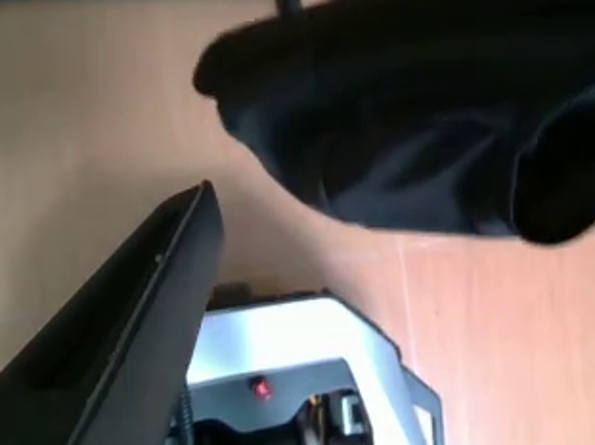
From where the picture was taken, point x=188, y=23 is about 118.7 cm away.
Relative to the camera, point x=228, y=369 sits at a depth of 94.6 cm.
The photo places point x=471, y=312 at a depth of 134.1 cm.
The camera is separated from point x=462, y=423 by 133.3 cm.
